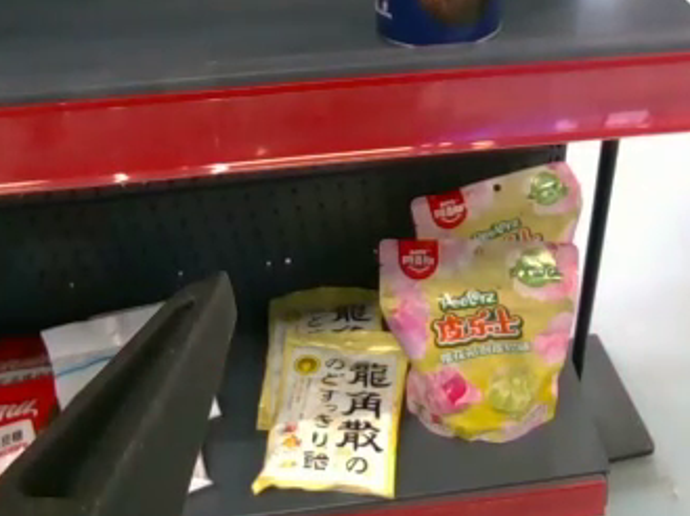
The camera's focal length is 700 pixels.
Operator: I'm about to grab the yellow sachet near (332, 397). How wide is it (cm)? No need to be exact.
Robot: 12
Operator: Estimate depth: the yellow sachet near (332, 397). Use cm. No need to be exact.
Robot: 70
